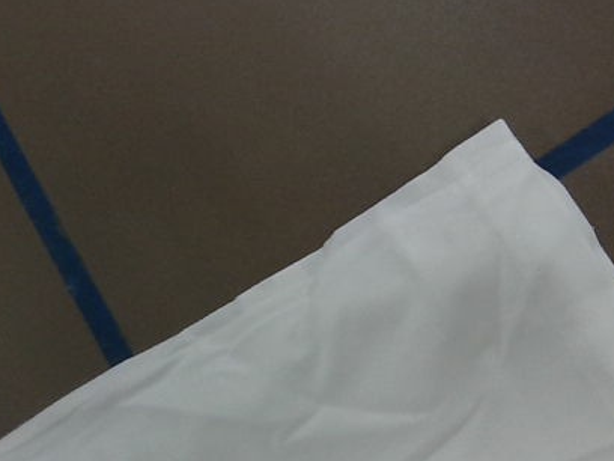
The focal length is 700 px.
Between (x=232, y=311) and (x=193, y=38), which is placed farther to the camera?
(x=193, y=38)

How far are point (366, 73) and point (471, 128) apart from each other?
0.04 metres

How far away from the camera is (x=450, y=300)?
0.731ft

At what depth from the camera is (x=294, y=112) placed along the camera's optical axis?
252 millimetres

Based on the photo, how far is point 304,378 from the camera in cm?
23.3

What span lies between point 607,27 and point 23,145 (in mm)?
220

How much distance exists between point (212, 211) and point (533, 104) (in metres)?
0.12

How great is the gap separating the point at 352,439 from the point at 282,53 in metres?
0.14

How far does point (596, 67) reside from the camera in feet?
0.76

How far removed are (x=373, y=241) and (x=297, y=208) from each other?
0.102 ft

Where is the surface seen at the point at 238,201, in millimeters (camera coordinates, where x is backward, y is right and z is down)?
(-252, -25, -11)

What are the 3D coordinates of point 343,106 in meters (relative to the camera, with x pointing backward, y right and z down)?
(-0.248, 0.013, -0.045)

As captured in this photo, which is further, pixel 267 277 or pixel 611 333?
pixel 267 277

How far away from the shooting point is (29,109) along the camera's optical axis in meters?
0.28

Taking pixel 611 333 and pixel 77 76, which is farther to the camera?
pixel 77 76

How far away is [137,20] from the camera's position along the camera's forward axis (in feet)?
0.89

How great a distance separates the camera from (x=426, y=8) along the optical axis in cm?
24.7

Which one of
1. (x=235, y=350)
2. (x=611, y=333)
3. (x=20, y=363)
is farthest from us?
(x=20, y=363)

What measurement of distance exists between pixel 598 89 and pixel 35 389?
0.738 ft

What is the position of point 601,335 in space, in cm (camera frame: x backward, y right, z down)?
(-21.4, 9.2, 3.3)

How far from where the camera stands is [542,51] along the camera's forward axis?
0.23 meters

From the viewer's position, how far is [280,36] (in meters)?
0.26

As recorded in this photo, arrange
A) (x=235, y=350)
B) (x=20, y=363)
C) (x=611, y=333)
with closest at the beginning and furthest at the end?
(x=611, y=333), (x=235, y=350), (x=20, y=363)
